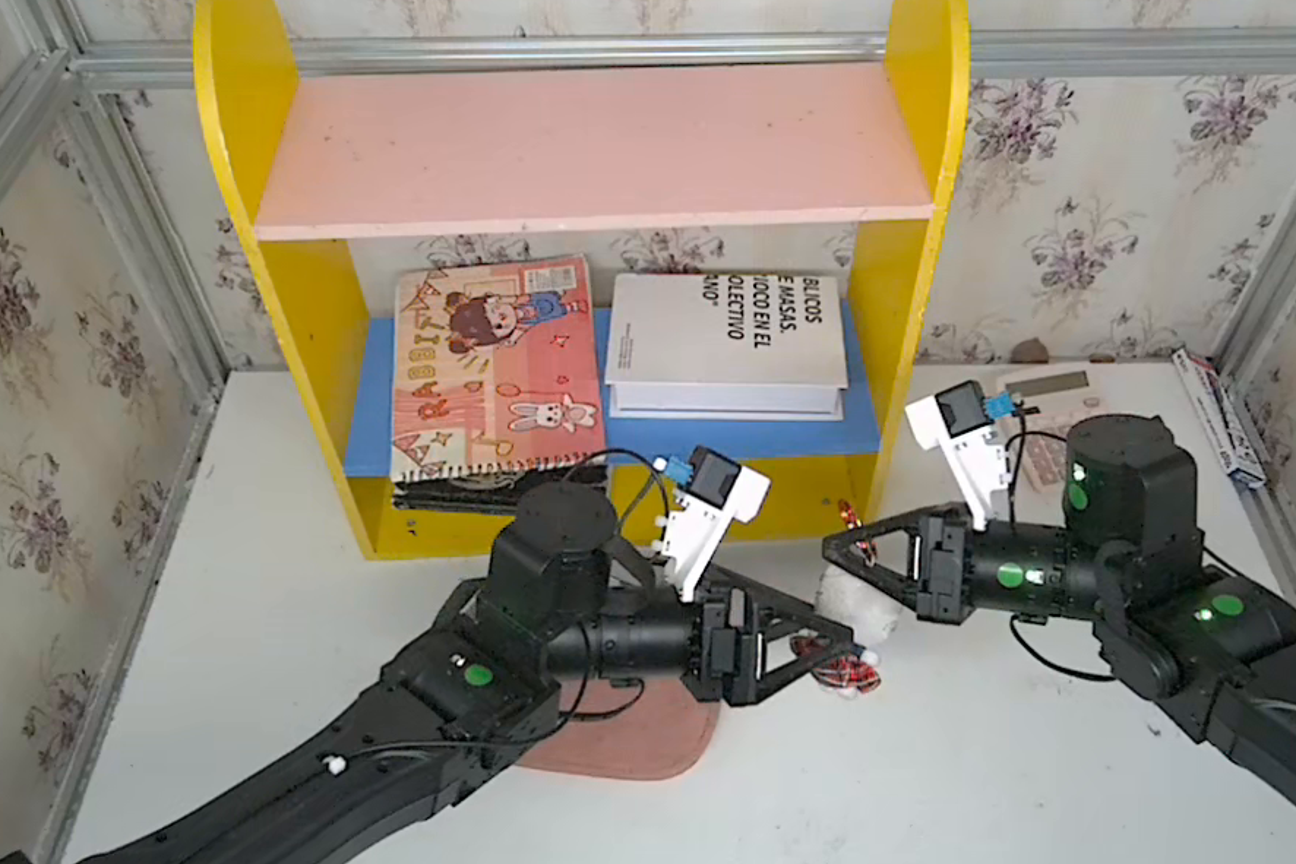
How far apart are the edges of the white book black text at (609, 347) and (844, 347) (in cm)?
21.9
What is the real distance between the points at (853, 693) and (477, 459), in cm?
40.9
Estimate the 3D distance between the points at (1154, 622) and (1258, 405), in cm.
81.0
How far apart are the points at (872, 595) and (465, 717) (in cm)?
27.8
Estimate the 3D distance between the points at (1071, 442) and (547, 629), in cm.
31.3
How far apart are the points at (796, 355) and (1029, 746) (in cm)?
40.3
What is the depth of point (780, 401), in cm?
100.4
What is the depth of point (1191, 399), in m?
1.201
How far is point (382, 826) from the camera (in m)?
0.526
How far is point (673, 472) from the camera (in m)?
0.653
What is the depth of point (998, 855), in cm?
86.8
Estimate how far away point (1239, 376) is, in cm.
126.2
